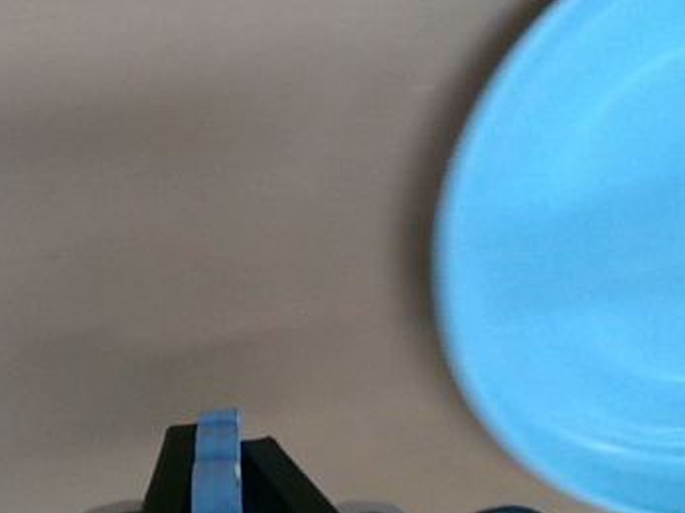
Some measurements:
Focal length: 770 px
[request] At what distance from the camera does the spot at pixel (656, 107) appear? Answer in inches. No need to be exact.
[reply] 9 in
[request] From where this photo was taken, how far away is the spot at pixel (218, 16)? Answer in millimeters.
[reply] 213 mm
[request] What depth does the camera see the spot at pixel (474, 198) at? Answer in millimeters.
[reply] 227 mm
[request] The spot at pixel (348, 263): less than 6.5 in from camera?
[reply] no
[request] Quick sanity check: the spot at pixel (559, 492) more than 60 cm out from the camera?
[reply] no
